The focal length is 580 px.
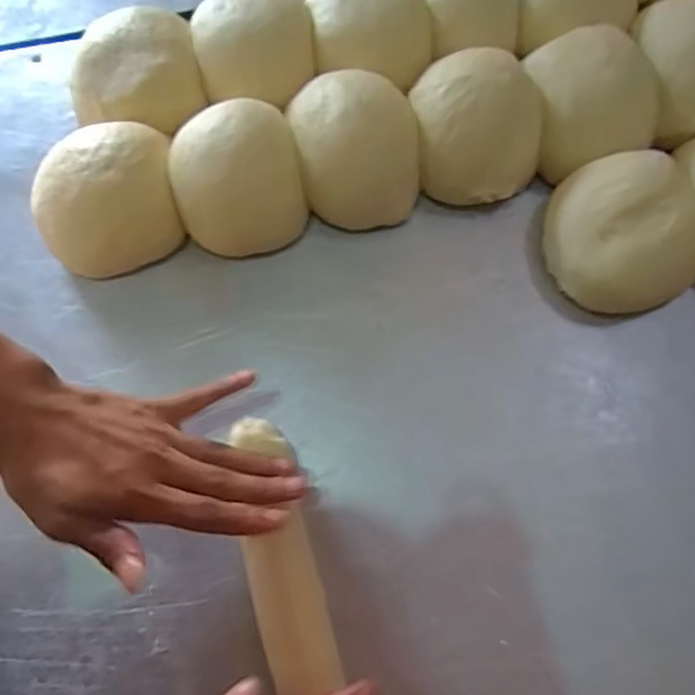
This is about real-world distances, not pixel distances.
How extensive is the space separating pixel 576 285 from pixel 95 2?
499 mm

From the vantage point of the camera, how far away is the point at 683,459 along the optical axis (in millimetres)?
387

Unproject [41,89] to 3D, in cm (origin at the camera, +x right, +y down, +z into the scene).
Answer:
(-26.7, -22.5, 50.4)

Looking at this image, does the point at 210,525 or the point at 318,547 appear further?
the point at 318,547

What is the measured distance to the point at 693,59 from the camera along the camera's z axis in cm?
43.4

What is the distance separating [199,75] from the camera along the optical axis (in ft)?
1.472

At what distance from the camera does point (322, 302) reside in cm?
43.0

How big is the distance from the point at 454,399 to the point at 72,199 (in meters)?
0.299

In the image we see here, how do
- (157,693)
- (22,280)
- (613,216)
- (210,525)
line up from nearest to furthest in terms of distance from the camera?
(210,525) → (157,693) → (613,216) → (22,280)

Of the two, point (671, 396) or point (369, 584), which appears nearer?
point (369, 584)

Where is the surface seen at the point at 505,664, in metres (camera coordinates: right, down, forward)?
(0.094, 0.190, 0.346)

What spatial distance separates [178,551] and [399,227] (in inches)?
10.93

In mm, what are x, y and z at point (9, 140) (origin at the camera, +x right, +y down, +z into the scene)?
(-282, -173, 481)

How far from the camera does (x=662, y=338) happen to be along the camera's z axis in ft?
1.365

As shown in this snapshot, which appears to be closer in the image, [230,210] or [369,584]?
[369,584]

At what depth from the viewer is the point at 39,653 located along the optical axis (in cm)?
35.4

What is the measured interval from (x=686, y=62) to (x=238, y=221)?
1.168 ft

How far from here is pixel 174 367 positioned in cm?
41.6

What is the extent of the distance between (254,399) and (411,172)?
19.9 cm

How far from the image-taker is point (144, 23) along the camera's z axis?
438 millimetres

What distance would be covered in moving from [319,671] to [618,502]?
21.6 centimetres

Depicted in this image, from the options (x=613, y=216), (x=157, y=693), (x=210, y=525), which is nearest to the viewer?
(x=210, y=525)

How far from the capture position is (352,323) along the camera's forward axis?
1.403ft
